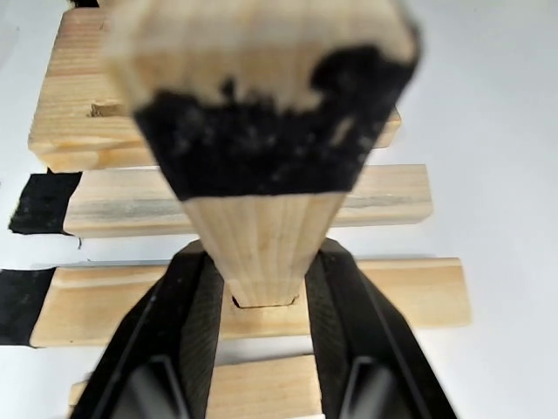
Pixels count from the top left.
Of the spot at pixel <59, 402> and the spot at pixel <20, 171>, the one farther from the camera is the spot at pixel <20, 171>.
Of the spot at pixel <77, 321> and the spot at pixel <408, 265>, the one farther from the camera is the spot at pixel <408, 265>.
The z-distance from the camera to the spot at pixel <368, 234> is 16.0 centimeters.
From the look of it, the spot at pixel <29, 261> is 14.1 centimeters from the camera.
Measured from the camera, the spot at pixel <393, 276> is 14.5 centimeters away.
